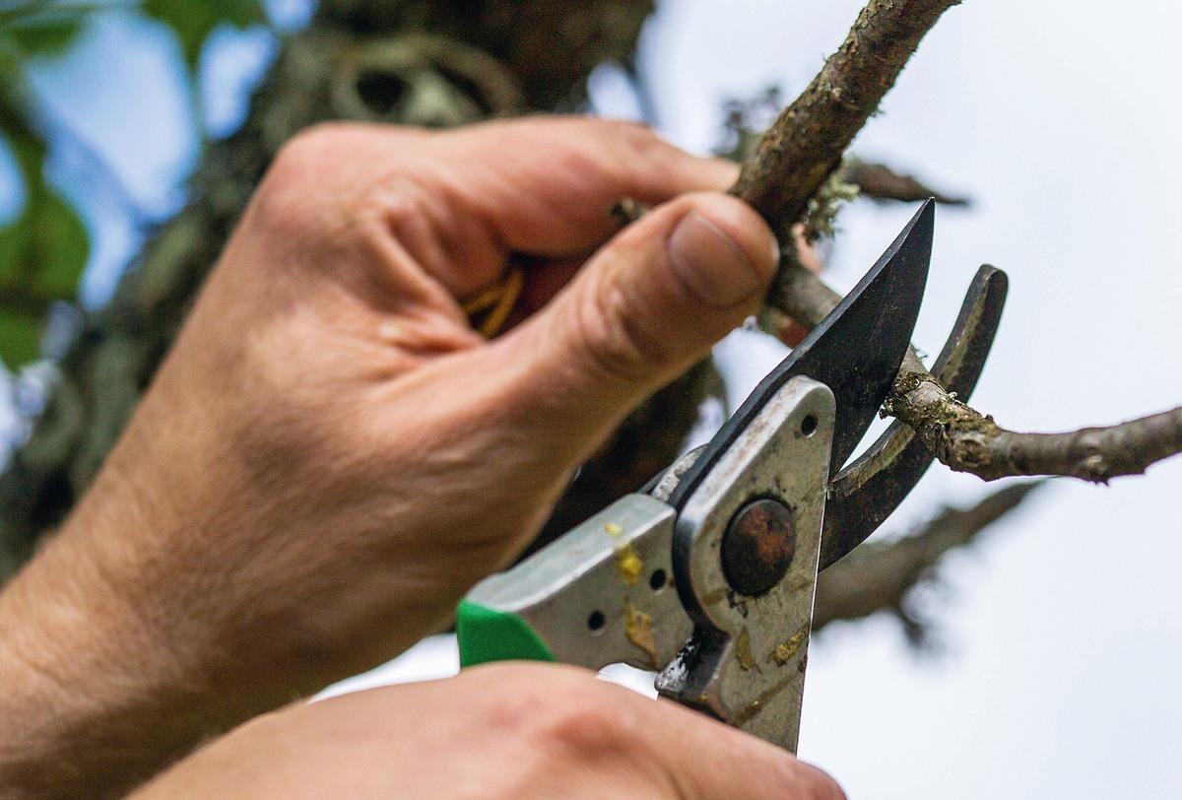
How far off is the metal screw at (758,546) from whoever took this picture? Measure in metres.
0.334 metres
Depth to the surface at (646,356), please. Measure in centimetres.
45.2 centimetres
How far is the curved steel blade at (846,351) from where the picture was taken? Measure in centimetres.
34.4 centimetres
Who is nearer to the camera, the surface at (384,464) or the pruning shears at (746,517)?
the pruning shears at (746,517)
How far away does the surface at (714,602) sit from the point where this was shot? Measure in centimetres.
33.2 centimetres
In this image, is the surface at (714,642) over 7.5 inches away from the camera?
yes
